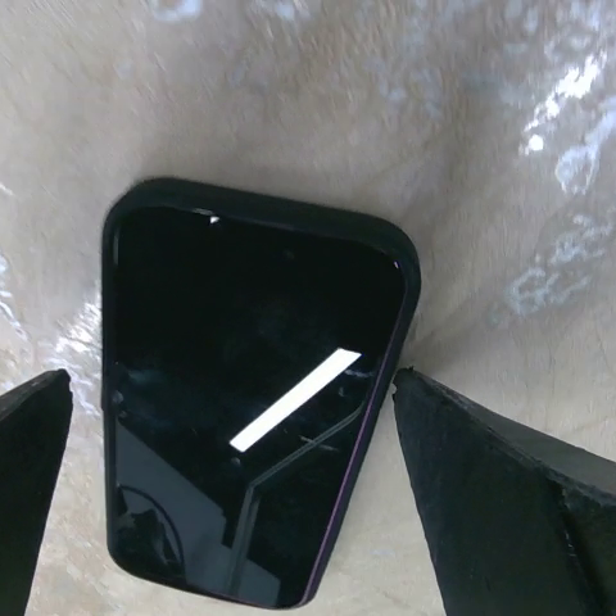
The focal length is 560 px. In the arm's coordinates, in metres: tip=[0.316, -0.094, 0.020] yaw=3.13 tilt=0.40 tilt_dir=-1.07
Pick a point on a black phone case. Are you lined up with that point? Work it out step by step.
Black phone case: pixel (280, 212)
Going straight down, the gripper lands at: (233, 402)
Offset right in the picture: about 0.011 m
Offset up in the picture: about 0.054 m
Picture right, in the arm's axes = (cos(yaw), sin(yaw)) = (cos(3.13), sin(3.13)) = (-1.000, 0.012)
Picture up, in the arm's axes = (-sin(yaw), cos(yaw)) = (-0.012, -1.000)
Move = offset right * picture right + offset up * picture up = 0.011 * (-1.000, 0.012) + 0.054 * (-0.012, -1.000) = (-0.012, -0.054) m
New position = tip + move = (0.316, -0.094) + (-0.012, -0.054) = (0.304, -0.148) m
Distance to move = sqrt((-0.012)^2 + (-0.054)^2) = 0.055 m
Lined up (within 0.02 m)? 0.055 >= 0.02, so no
